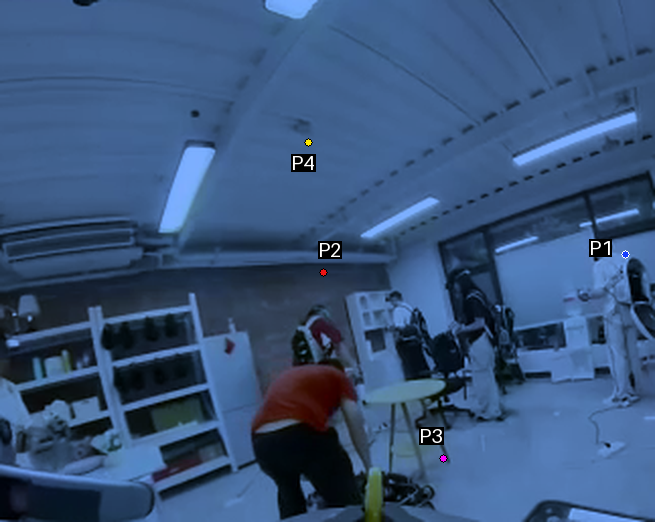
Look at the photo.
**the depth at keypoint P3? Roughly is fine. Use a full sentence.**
Keypoint P3 appears at a camera distance of 199 cm.

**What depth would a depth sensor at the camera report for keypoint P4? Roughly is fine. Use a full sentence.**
The range from the camera to keypoint P4 is 279 cm.

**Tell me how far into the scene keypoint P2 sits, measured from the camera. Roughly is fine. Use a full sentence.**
The depth of keypoint P2 is 499 cm.

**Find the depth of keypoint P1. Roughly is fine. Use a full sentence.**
The distance from the camera to keypoint P1 is 300 cm.

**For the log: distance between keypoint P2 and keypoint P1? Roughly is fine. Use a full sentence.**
Keypoint P1 lies at a distance from keypoint P2 of about 435 cm.

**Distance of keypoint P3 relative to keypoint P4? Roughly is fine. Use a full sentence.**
The 3D distance between keypoint P4 and keypoint P3 comes to 294 cm.

